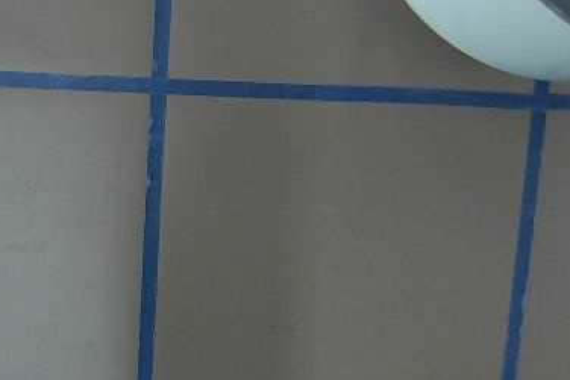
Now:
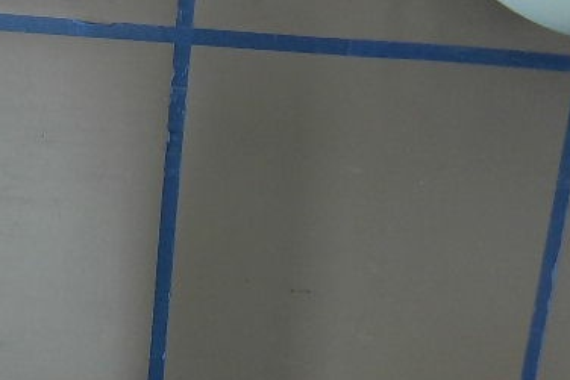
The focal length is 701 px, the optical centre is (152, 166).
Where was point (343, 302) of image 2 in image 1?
[322, 336]
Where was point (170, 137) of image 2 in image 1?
[150, 182]
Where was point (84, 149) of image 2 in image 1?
[67, 196]
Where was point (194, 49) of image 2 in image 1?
[170, 98]
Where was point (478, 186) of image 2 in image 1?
[446, 221]
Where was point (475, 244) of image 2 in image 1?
[446, 276]
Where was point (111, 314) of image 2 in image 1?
[97, 356]
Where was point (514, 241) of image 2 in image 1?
[484, 272]
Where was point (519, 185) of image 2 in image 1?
[485, 218]
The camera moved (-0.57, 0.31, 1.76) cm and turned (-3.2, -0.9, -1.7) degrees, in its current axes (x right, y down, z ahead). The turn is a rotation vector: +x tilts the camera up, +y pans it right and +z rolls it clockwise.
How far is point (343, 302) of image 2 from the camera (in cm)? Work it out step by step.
Match in image 1: (322, 336)
Lens distortion: small
Corrected for the turn = (322, 336) rotated by (3.2, 0.9, 1.7) degrees = (327, 301)
Shift in x = 327 − 343 = -16 px
Pixels from centre = 327 − 152 = 175 px
Depth = (focal length × move right − pixels from centre × move ahead) / shift = (701 × (-0.57) − 175 × 1.76) / (-16) = (-399.57 − 308) / (-16) = -707.57 / (-16) = 44.2 cm
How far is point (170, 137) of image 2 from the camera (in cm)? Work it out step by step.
Match in image 1: (150, 182)
Lens distortion: small
Corrected for the turn = (150, 182) rotated by (3.2, 0.9, 1.7) degrees = (161, 143)
Shift in x = 161 − 170 = -9 px, too small to triangulate
Estimated depth ≈ 42.0 cm
